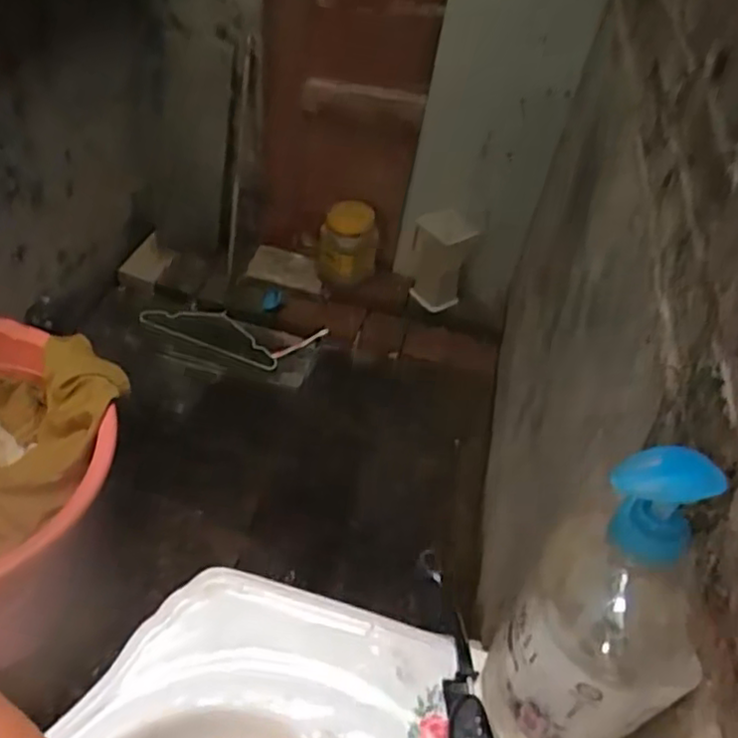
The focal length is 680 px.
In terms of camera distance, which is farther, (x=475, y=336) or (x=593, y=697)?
(x=475, y=336)

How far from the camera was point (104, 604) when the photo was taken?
1269 mm

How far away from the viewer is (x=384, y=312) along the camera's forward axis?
199.8 centimetres

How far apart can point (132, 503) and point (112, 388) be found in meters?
0.507

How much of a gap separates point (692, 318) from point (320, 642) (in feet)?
1.331

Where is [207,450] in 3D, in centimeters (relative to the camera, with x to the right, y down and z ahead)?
(-42.5, 20.9, 171.9)

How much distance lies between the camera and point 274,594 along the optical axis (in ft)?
1.887

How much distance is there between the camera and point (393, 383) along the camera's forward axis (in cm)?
181.0

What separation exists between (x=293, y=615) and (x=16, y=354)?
0.748 metres

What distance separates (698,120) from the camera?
0.684m

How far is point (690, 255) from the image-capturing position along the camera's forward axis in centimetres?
66.6

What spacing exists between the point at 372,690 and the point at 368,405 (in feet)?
4.035

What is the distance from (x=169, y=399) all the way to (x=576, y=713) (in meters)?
1.468

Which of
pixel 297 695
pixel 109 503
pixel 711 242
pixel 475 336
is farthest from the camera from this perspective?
pixel 475 336

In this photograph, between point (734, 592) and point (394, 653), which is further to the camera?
point (394, 653)

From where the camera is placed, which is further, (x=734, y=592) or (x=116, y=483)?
(x=116, y=483)

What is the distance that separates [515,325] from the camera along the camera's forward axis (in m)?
1.797

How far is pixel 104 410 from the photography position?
38.05 inches

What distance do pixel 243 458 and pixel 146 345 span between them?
1.401 ft

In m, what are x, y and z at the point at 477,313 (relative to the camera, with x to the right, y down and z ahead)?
(0.286, -0.158, 1.949)

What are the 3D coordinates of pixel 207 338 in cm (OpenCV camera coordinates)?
(-45.8, -8.5, 184.0)

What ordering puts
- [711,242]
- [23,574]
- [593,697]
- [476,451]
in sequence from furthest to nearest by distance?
[476,451] > [23,574] > [711,242] > [593,697]

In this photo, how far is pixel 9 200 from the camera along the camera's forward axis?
4.592ft
